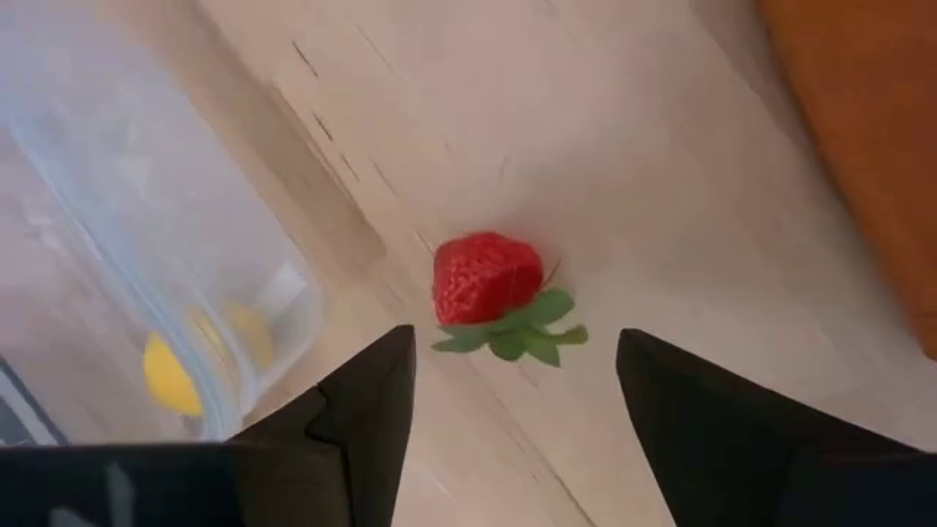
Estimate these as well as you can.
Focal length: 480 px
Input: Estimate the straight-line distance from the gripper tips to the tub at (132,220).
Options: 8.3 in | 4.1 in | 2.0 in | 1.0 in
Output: 8.3 in
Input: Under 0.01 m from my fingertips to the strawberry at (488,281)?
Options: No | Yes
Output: No
